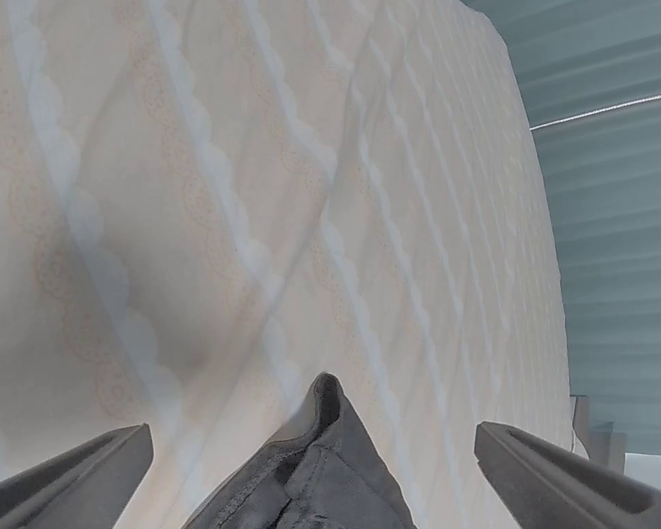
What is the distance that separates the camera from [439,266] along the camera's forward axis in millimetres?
362

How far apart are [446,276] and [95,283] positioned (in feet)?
1.075

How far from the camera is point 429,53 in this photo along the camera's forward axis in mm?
430

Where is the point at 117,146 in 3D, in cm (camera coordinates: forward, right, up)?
(14.2, -9.8, 5.4)

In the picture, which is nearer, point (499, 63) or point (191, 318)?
point (191, 318)

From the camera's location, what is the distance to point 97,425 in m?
0.124

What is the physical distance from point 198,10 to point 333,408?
0.857 feet

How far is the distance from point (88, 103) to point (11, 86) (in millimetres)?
36

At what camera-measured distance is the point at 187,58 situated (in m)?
0.172

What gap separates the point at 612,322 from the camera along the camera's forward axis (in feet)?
4.287

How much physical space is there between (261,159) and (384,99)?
17.9 centimetres

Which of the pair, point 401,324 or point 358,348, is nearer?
point 358,348

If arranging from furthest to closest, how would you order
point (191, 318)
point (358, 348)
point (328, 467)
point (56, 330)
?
1. point (358, 348)
2. point (328, 467)
3. point (191, 318)
4. point (56, 330)

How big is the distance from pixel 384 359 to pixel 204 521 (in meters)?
0.173

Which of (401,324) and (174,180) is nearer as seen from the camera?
(174,180)

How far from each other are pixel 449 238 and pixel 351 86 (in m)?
0.200

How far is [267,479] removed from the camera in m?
0.175

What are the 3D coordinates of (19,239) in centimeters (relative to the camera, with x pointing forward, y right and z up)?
(10.9, -12.1, 0.9)

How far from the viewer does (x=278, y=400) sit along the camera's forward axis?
0.645 ft

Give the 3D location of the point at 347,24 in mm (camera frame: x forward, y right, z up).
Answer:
(290, 18, 223)

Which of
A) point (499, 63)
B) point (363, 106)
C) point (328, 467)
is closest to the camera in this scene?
point (328, 467)

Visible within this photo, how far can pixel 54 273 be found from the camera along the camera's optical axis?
0.119m

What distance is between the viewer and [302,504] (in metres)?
0.182
